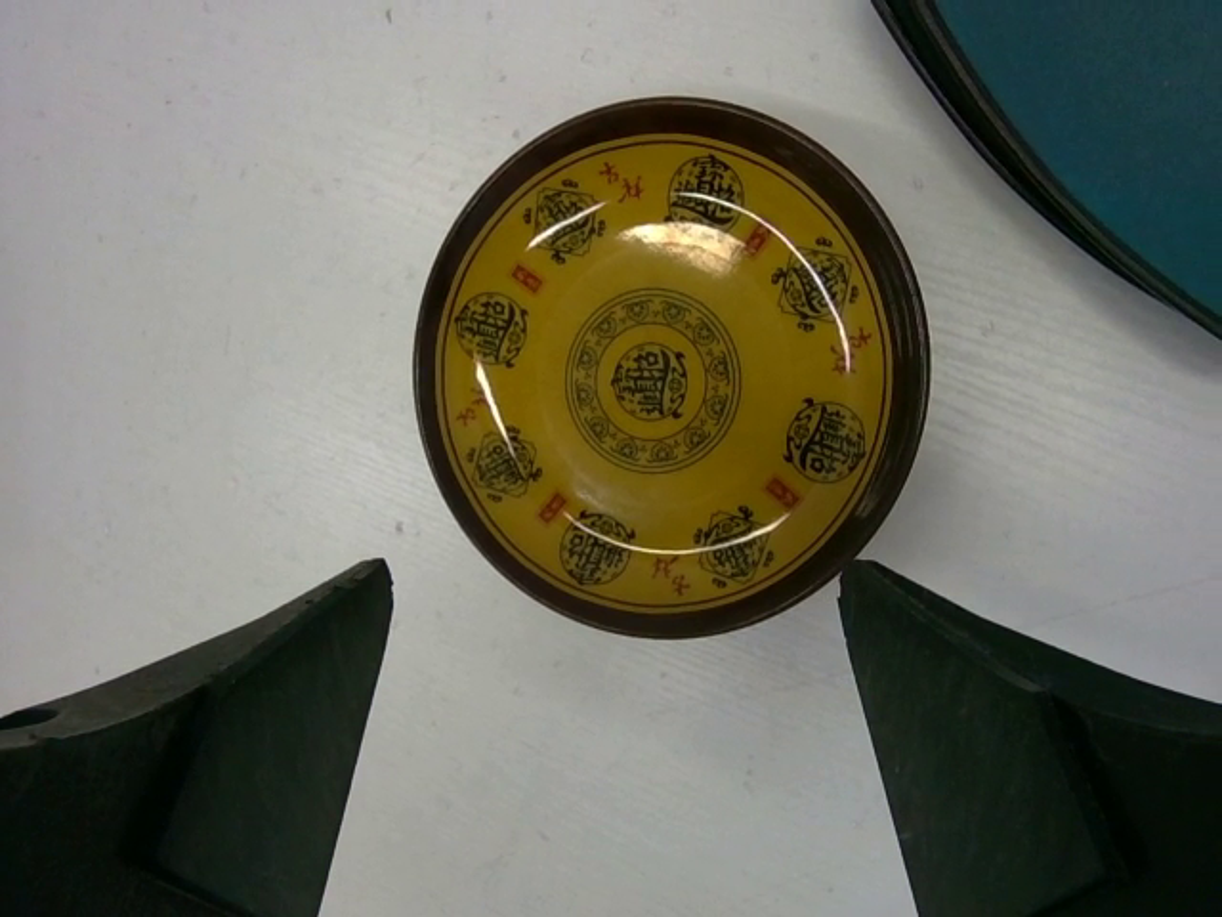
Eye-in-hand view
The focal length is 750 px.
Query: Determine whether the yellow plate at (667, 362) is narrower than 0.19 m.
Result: yep
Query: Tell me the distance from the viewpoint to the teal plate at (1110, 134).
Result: It's 0.19 m away.
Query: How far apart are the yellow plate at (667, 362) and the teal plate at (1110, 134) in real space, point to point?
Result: I'd say 0.13 m.
